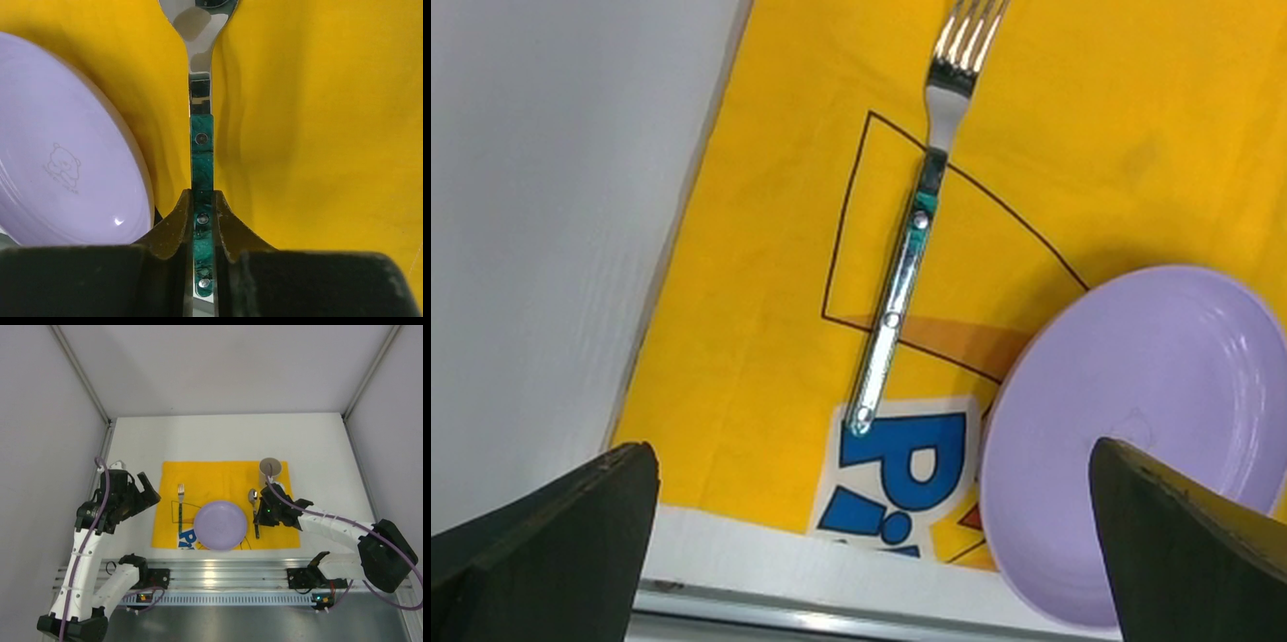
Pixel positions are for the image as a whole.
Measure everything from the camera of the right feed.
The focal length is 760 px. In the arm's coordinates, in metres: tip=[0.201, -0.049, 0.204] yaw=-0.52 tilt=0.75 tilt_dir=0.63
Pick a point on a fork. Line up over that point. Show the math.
Fork: at (919, 223)
Spot straight below the gripper: (718, 321)
Gap right in the image ≈ 0.090 m
Gap up in the image ≈ 0.041 m
Image right, in the arm's axes = (cos(yaw), sin(yaw)) = (cos(-0.52), sin(-0.52)) = (0.868, -0.497)
Image up, in the arm's axes = (-sin(yaw), cos(yaw)) = (0.497, 0.868)
Move = gap right · image right + gap up · image up = 0.090 · (0.868, -0.497) + 0.041 · (0.497, 0.868) = (0.098, -0.009) m
Target = tip + move = (0.201, -0.049) + (0.098, -0.009) = (0.299, -0.058) m
Distance to move = √(0.098² + (-0.009)²) = 0.098 m
Lined up before moving (within 0.02 m)? 0.098 ≥ 0.02, so no
